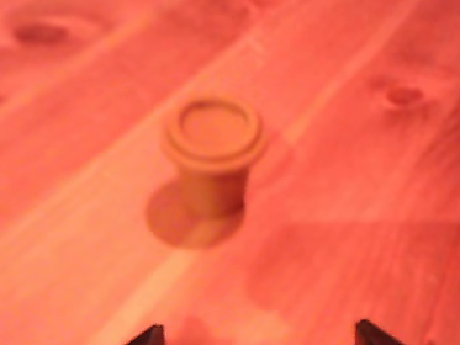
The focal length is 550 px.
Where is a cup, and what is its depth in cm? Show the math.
Location: (213, 137)
Opposite edges: (189, 206), (228, 101)
Size in pixels = sqrt((228 - 189)^2 + (206 - 101)^2) = 112 px
Actual size: about 3.4 cm
Depth = focal length * actual size / size in pixels = 550 * 3.4 / 112 = 16.7 cm
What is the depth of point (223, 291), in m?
0.159
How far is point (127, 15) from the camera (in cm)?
24.9
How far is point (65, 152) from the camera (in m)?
0.191
